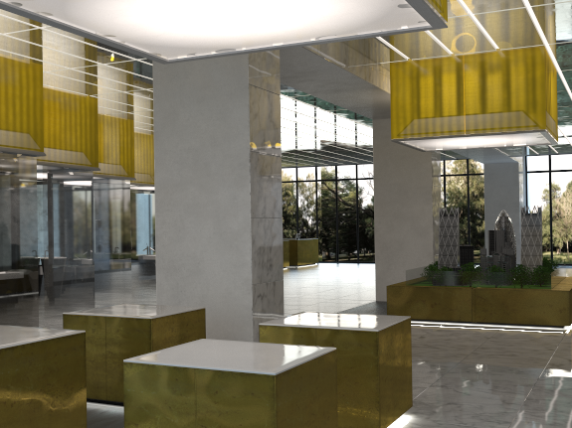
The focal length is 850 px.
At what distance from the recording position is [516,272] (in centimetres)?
2013

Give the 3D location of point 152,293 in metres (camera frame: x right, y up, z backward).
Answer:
(-4.46, -2.70, -28.56)

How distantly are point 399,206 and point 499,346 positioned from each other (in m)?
9.76

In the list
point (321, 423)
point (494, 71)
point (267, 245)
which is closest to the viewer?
point (321, 423)

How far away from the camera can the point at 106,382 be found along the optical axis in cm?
1023

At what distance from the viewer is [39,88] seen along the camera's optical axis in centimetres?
1809

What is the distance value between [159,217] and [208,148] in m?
1.36

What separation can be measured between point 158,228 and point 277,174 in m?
2.11

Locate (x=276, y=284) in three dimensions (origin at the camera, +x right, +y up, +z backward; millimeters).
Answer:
(-188, -1124, -13875)

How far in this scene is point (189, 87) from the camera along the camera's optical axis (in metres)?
13.3

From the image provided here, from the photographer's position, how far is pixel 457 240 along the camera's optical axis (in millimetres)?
22446

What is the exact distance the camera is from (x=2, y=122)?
55.2 ft

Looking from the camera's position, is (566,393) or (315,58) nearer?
(566,393)

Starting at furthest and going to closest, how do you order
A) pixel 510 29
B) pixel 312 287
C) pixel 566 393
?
pixel 312 287
pixel 510 29
pixel 566 393

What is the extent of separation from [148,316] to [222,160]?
364cm

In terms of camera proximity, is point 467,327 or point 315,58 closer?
point 315,58

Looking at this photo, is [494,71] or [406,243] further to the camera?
[406,243]

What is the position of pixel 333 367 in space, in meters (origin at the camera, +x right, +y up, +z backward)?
(0.38, -1.34, -7.69)

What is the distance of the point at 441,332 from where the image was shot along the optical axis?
18876 mm

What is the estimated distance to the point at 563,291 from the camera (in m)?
19.5

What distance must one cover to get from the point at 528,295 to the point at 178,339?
11.0m

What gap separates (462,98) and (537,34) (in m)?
2.24

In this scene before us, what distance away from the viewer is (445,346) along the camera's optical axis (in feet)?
54.9
